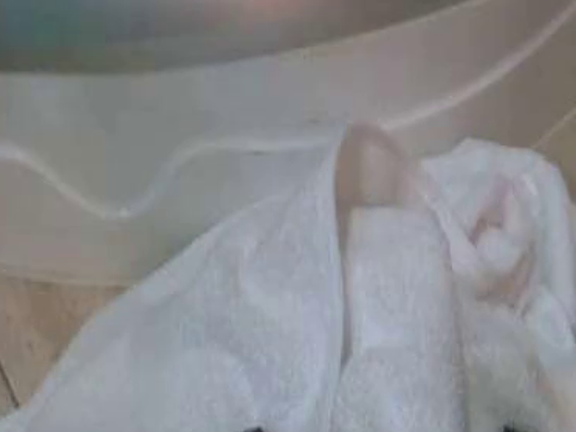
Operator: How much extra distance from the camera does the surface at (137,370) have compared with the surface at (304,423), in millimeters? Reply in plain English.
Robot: The surface at (137,370) is more remote from the camera than the surface at (304,423) by 59 millimetres.
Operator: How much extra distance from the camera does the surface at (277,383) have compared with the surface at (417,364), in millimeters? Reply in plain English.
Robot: The surface at (277,383) is more remote from the camera than the surface at (417,364) by 31 millimetres.
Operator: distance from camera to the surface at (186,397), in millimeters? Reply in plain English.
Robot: The camera sees the surface at (186,397) at a depth of 251 millimetres.
